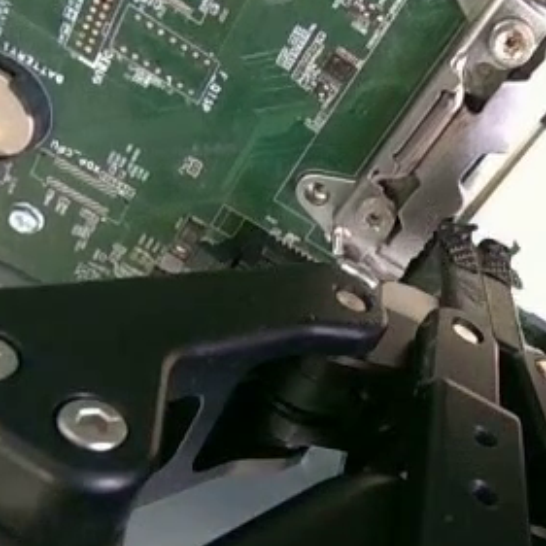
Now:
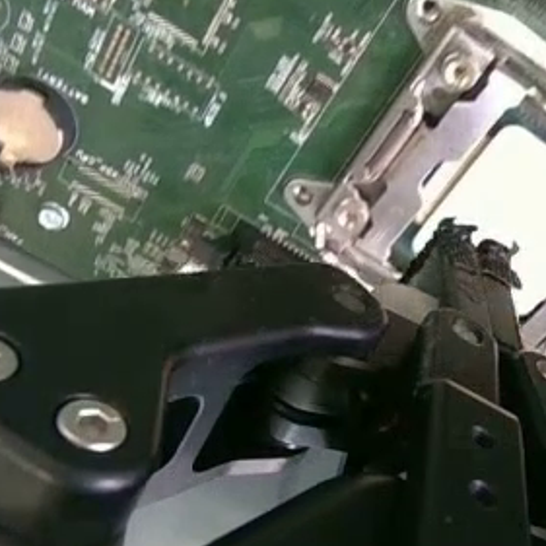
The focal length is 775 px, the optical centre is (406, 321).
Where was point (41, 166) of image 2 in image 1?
[10, 158]
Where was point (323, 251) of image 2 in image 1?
[341, 259]
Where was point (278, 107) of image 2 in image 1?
[291, 88]
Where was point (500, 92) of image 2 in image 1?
out of view
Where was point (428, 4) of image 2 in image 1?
out of view
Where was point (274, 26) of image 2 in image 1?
out of view
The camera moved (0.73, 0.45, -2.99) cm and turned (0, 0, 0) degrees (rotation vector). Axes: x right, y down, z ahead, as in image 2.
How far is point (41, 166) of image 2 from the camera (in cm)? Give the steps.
In image 1: (10, 158)
Lens distortion: small
Corrected for the turn = (10, 158) rotated by (0, 0, 0) degrees = (10, 158)
Disparity in x = 10 - 41 = -31 px
Pixels from centre = 10 - 406 = -396 px
Depth = (focal length × move right - pixels from centre × move ahead) / disparity = (775 × 0.73 - (-396) × (-2.99)) / (-31) = (565.75 - 1184.04) / (-31) = -618.29 / (-31) = 19.9 cm
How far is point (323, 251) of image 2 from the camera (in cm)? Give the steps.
In image 1: (341, 259)
Lens distortion: small
Corrected for the turn = (341, 259) rotated by (0, 0, 0) degrees = (341, 259)
Disparity in x = 341 - 323 = 18 px
Pixels from centre = 341 - 406 = -65 px
Depth = (focal length × move right - pixels from centre × move ahead) / disparity = (775 × 0.73 - (-65) × (-2.99)) / 18 = (565.75 - 194.35) / 18 = 371.4 / 18 = 20.6 cm
